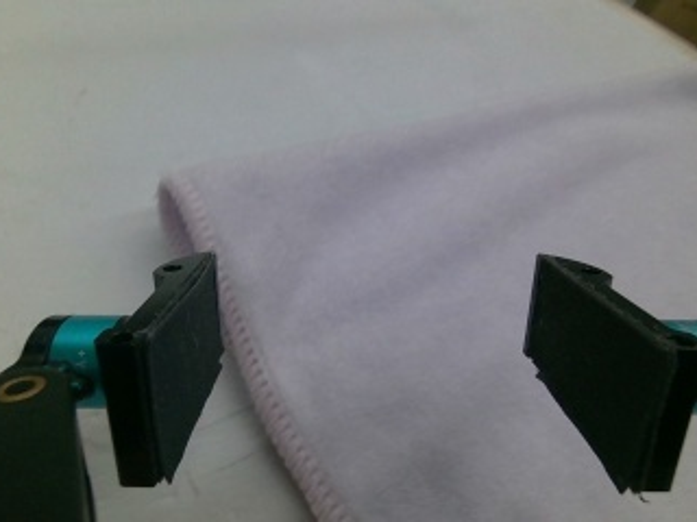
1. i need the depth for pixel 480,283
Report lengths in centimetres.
It's about 16.7 centimetres away.
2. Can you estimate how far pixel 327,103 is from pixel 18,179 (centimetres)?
About 12.5 centimetres apart.
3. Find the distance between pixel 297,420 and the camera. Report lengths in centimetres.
I'd estimate 11.9 centimetres.
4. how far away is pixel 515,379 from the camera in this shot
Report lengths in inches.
The camera is 5.7 inches from pixel 515,379.
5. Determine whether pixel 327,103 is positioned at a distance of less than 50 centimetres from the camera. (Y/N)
Y.
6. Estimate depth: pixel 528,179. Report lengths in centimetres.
Approximately 21.5 centimetres.
